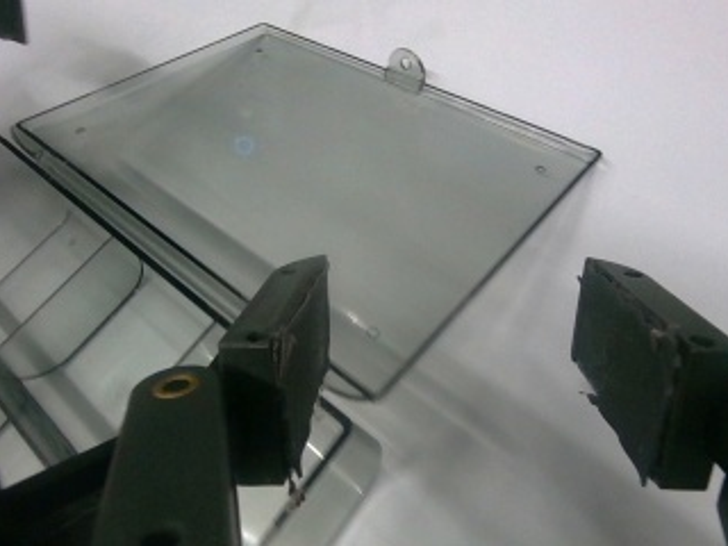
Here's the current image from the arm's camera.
Has pixel [331, 513] got more than 3.1 in of space between it and the camera? Write 1 for yes and 0 for no.
Answer: 1
Given pixel [85, 399] and pixel [92, 73], return the one closer to the camera. Tell me briefly.
Answer: Between pixel [92, 73] and pixel [85, 399], the nearer to the camera turns out to be pixel [85, 399].
Can you tell how far pixel [613, 89] is from the camera (inches)? A rough figure will do. Tell me briefly.
Answer: Along the camera's viewing axis, pixel [613, 89] is 7 in out.
Compute the depth of pixel [435, 149] in camera coordinates. In inches, please. A rough figure will do. Tell me briefly.
Answer: The range from the camera to pixel [435, 149] is 8 in.
For pixel [415, 139] and pixel [417, 278], which is farther from the camera? Tell me briefly.
Answer: Given pixel [415, 139] and pixel [417, 278], the farther one from the lens is pixel [415, 139].
